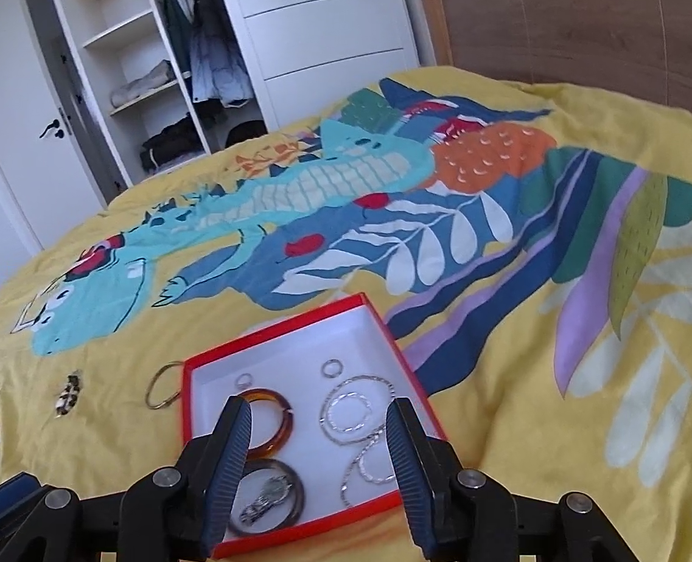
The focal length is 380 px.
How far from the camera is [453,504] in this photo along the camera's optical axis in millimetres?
69

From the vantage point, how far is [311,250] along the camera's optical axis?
54.1cm

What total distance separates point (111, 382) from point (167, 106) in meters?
1.762

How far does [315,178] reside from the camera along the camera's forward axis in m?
0.752

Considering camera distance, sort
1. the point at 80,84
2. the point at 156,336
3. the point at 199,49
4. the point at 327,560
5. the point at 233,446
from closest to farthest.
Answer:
1. the point at 233,446
2. the point at 327,560
3. the point at 156,336
4. the point at 199,49
5. the point at 80,84

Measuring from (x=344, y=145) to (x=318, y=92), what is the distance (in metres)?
0.717

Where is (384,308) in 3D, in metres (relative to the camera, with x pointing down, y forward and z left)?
(0.029, 0.405, -0.042)

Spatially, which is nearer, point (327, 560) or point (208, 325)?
point (327, 560)

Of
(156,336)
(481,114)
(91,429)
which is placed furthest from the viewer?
(481,114)

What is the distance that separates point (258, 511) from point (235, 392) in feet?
0.450

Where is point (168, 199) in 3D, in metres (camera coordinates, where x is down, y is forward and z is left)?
(-0.230, 0.921, 0.476)

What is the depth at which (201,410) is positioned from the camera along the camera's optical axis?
1.141 ft

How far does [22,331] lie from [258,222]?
595 millimetres

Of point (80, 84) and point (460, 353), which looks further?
point (80, 84)

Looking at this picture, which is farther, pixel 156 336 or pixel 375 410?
pixel 156 336

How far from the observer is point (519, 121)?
0.544m

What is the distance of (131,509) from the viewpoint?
56 millimetres

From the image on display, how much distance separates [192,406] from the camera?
0.329 meters

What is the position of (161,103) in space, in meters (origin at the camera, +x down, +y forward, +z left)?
(-0.965, 1.659, 0.950)

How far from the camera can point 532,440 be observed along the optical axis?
0.783 ft

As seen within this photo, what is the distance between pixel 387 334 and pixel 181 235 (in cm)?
55.2

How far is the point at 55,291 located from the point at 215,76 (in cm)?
110.1

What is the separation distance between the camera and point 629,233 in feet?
0.997
